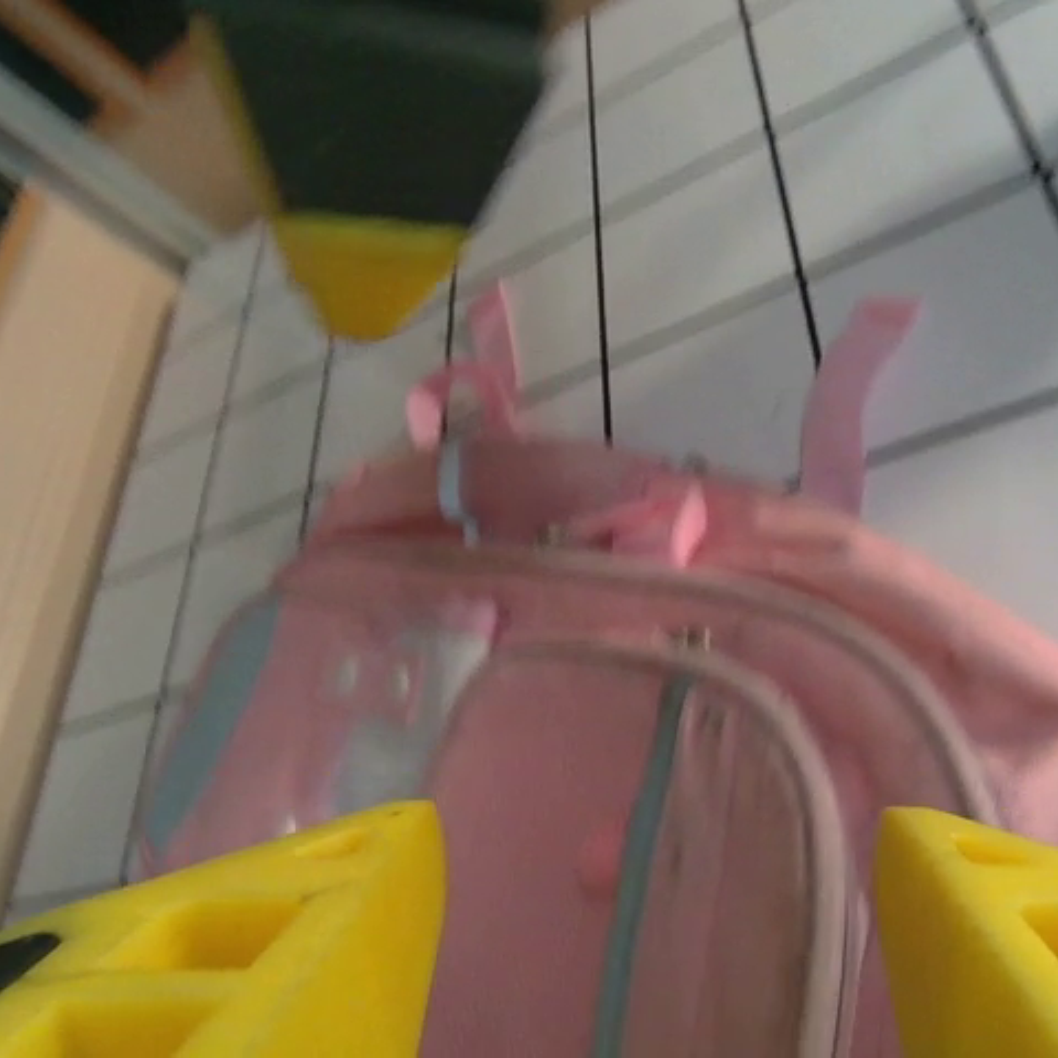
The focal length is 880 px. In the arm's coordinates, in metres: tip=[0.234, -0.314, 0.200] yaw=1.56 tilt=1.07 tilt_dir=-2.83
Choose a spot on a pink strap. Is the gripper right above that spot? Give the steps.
Pink strap: pixel (832, 439)
Going straight down, the gripper lands at: (1001, 959)
Offset right in the picture ≈ -0.028 m
Offset up in the picture ≈ 0.181 m
Picture right, in the arm's axes = (cos(yaw), sin(yaw)) = (cos(1.56), sin(1.56)) = (0.011, 1.000)
Picture up, in the arm's axes = (-sin(yaw), cos(yaw)) = (-1.000, 0.011)
Move = offset right * picture right + offset up * picture up = -0.028 * (0.011, 1.000) + 0.181 * (-1.000, 0.011) = (-0.181, -0.026) m
Goal = tip + move = (0.234, -0.314) + (-0.181, -0.026) = (0.053, -0.340) m
Distance to move = sqrt((-0.181)^2 + (-0.026)^2) = 0.183 m
Lined up (within 0.02 m)? 0.183 >= 0.02, so no
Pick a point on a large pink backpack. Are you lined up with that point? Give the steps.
Large pink backpack: pixel (552, 649)
Going straight down, the gripper lands at: (1001, 959)
Offset right in the picture ≈ -0.086 m
Offset up in the picture ≈ 0.073 m
Picture right, in the arm's axes = (cos(yaw), sin(yaw)) = (cos(1.56), sin(1.56)) = (0.011, 1.000)
Picture up, in the arm's axes = (-sin(yaw), cos(yaw)) = (-1.000, 0.011)
Move = offset right * picture right + offset up * picture up = -0.086 * (0.011, 1.000) + 0.073 * (-1.000, 0.011) = (-0.074, -0.085) m
Goal = tip + move = (0.234, -0.314) + (-0.074, -0.085) = (0.160, -0.399) m
Distance to move = sqrt((-0.074)^2 + (-0.085)^2) = 0.113 m
Lined up (within 0.02 m)? 0.113 >= 0.02, so no
